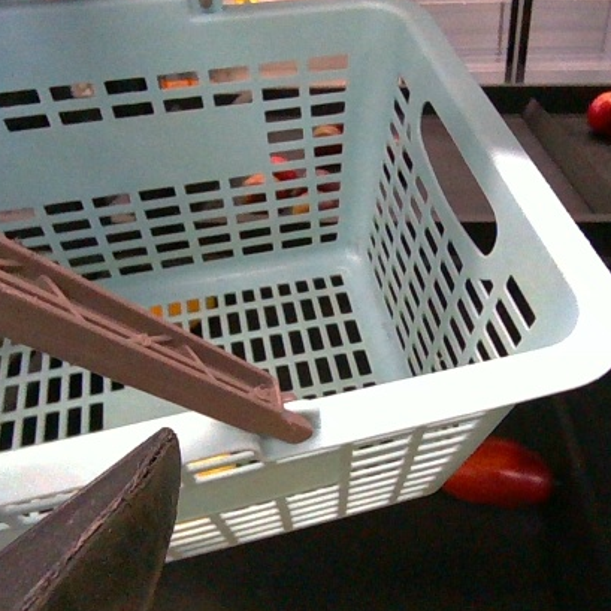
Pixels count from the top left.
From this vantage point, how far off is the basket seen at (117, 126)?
36.3 cm

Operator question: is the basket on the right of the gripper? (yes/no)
No

